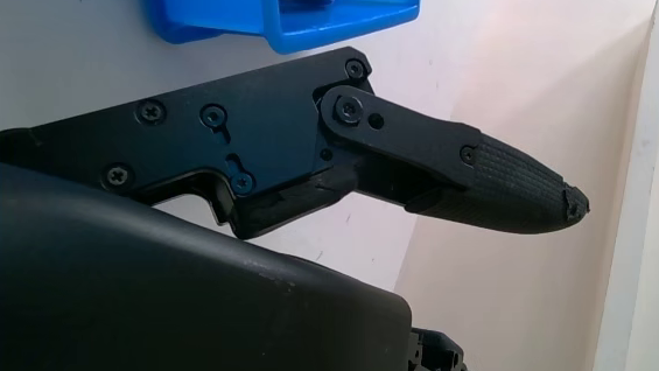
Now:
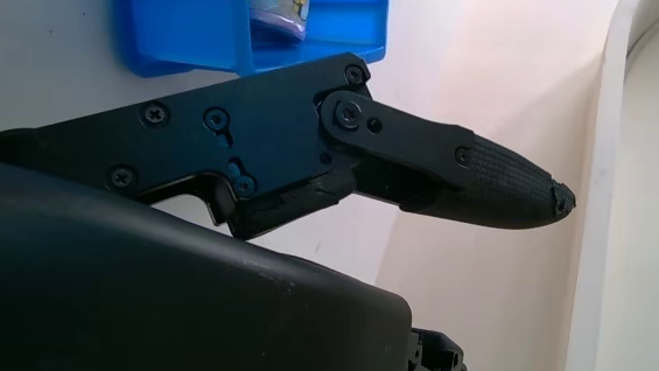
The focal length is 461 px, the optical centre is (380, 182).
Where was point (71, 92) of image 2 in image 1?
[102, 59]
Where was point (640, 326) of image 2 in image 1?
out of view
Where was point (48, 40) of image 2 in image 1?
[78, 5]
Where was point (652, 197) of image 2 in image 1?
out of view
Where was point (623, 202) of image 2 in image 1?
out of view
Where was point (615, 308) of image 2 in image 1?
[653, 285]
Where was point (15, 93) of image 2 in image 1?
[48, 60]
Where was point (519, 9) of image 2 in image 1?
out of view
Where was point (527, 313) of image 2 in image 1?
[560, 287]
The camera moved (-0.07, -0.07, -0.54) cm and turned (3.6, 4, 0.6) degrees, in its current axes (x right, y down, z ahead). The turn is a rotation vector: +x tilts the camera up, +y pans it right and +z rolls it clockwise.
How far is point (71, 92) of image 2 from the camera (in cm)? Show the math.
Match in image 1: (102, 59)
Lens distortion: small
Without the rotation = (102, 59) rotated by (-3.6, -4, -0.6) degrees = (60, 88)
Disparity in x = 60 - 71 = -11 px
Pixels from centre = 60 - 380 = -320 px
Depth = (focal length × move right - pixels from centre × move ahead) / disparity = (461 × (-0.07) - (-320) × (-0.54)) / (-11) = (-32.27 - 172.8) / (-11) = -205.07 / (-11) = 18.6 cm
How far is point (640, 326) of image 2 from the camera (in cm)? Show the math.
Match in image 1: out of view, so can't triangulate
Depth ≈ 49.2 cm
